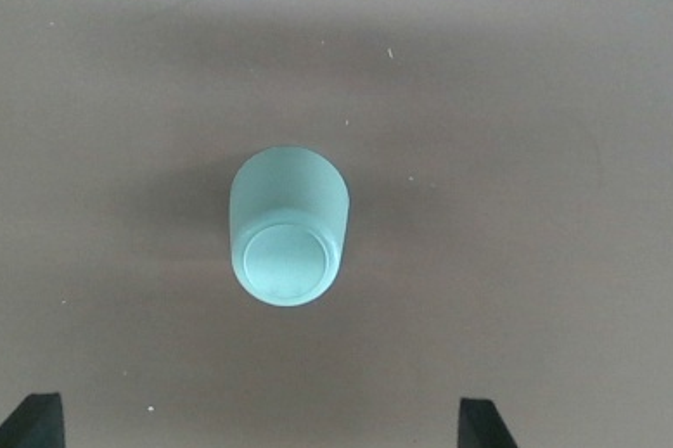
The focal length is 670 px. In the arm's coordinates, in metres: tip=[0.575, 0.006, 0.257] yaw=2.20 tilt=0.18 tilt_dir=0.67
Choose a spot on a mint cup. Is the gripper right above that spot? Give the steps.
Mint cup: pixel (291, 198)
Going straight down, the gripper lands at: (286, 145)
Gap right in the image ≈ 0.003 m
Gap up in the image ≈ -0.012 m
Image right, in the arm's axes = (cos(yaw), sin(yaw)) = (cos(2.20), sin(2.20)) = (-0.589, 0.808)
Image up, in the arm's axes = (-sin(yaw), cos(yaw)) = (-0.808, -0.589)
Move = gap right × image right + gap up × image up = 0.003 × (-0.589, 0.808) + (-0.012) × (-0.808, -0.589) = (0.008, 0.009) m
New position = tip + move = (0.575, 0.006) + (0.008, 0.009) = (0.583, 0.015) m
Distance to move = √(0.008² + 0.009²) = 0.012 m
Lined up (within 0.02 m)? 0.012 < 0.02, so yes
